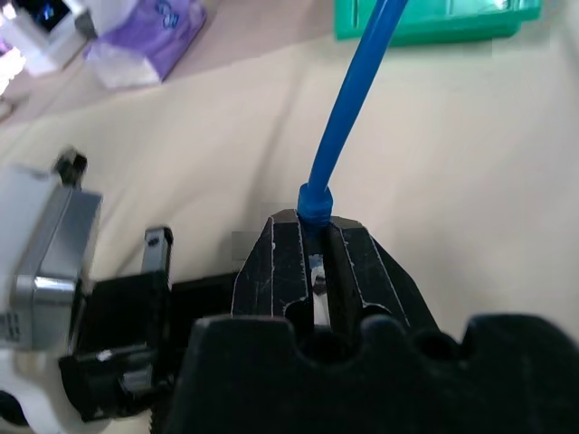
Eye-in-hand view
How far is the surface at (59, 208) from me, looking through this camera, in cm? 9.4
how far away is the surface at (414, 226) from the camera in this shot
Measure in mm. 170
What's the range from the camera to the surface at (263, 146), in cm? 24.8
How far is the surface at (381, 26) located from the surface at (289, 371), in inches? 2.6
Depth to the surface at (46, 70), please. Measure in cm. 49.8
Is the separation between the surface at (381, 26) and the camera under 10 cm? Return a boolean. True
